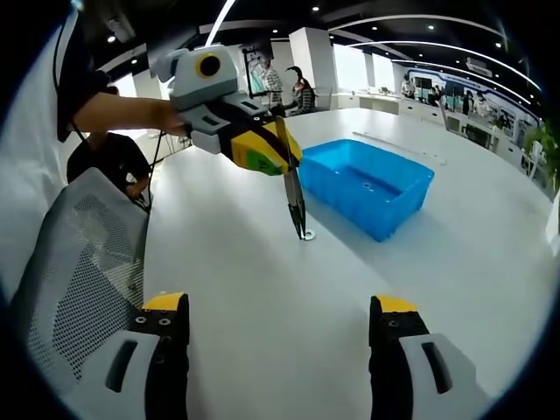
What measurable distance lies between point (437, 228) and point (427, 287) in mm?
91

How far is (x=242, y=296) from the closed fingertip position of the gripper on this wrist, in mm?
47

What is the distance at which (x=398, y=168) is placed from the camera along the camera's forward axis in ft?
0.732

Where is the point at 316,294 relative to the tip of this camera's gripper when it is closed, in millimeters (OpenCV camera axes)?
(25, 5, 17)

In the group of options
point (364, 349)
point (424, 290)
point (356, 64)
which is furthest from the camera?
point (356, 64)

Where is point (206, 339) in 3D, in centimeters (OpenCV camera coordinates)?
(-6.1, 10.2, 11.7)

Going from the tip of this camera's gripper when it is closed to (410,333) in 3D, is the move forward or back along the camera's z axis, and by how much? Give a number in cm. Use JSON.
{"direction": "back", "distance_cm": 7.1}

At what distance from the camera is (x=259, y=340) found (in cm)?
11.6

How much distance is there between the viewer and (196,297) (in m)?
0.151

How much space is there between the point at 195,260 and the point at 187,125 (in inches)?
5.74

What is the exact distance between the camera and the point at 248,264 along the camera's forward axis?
178 mm

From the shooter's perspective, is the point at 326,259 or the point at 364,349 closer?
the point at 364,349

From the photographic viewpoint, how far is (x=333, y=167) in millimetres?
297

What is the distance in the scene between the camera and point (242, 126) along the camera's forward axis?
146 millimetres

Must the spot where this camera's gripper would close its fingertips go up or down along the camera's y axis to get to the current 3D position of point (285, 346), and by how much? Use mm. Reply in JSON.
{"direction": "down", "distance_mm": 34}

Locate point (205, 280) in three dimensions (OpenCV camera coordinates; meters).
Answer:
(-0.077, 0.066, 0.168)

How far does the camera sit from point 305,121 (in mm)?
713

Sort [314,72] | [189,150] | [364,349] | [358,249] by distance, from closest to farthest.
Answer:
[364,349] < [358,249] < [189,150] < [314,72]

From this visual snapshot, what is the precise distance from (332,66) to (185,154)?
4.441 meters

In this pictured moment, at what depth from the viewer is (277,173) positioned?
5.31 inches

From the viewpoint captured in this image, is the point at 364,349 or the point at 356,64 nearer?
the point at 364,349

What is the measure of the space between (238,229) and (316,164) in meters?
0.125

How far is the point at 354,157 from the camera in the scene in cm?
29.2

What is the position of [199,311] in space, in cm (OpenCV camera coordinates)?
(-7.4, 8.7, 13.9)

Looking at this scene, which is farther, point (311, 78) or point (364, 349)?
point (311, 78)

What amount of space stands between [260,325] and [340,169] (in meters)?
0.270

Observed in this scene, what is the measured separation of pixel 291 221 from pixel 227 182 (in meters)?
0.173
